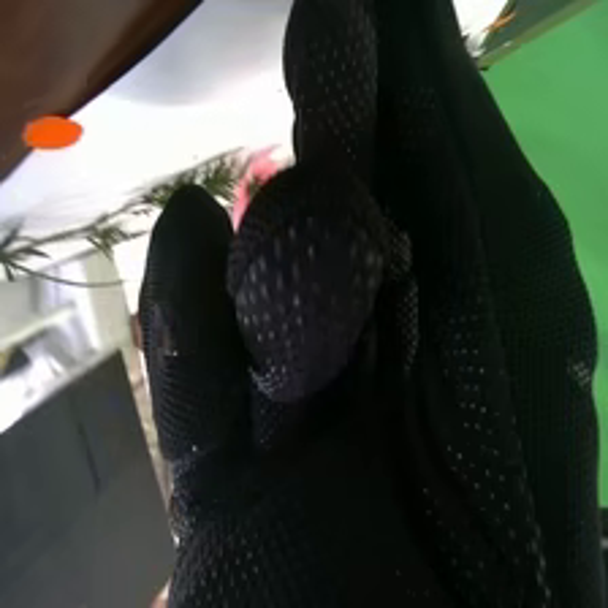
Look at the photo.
How much farther off is pixel (1, 172) than pixel (17, 85)? Tell me briefly. Answer: About 2.3 cm.
Camera-to-pixel (33, 90) range? Answer in a sentence. Answer: I'd estimate 7.7 cm.
From where this photo was taken, how far away is pixel (101, 101)? Tell me briefly. Answer: Looks like 9.2 cm.
Roughly how far is pixel (17, 85) from pixel (33, 90) in the actual scene? Tell me briefly. Answer: 0.4 cm or so.
What is the true 3D distance from pixel (101, 101) to pixel (1, 172)? Answer in a sentence. Answer: It's about 3.6 cm.
